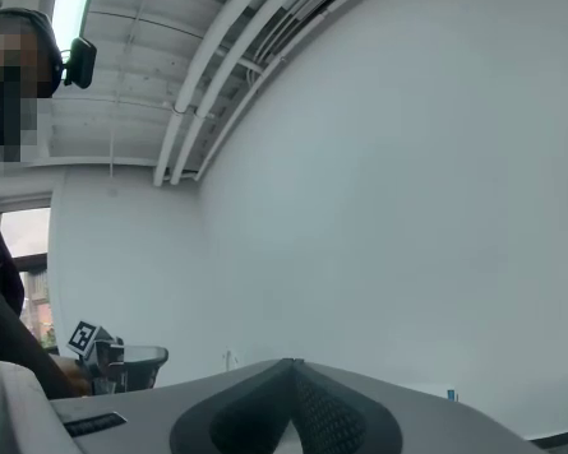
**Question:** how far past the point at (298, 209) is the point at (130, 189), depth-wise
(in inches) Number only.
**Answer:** 25.9

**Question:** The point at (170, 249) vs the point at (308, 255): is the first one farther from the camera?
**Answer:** Yes

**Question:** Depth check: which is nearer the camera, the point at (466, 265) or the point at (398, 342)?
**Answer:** point at (466, 265)

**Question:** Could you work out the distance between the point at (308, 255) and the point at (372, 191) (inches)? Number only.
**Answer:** 20.4

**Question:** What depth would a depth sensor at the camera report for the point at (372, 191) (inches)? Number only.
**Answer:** 34.5

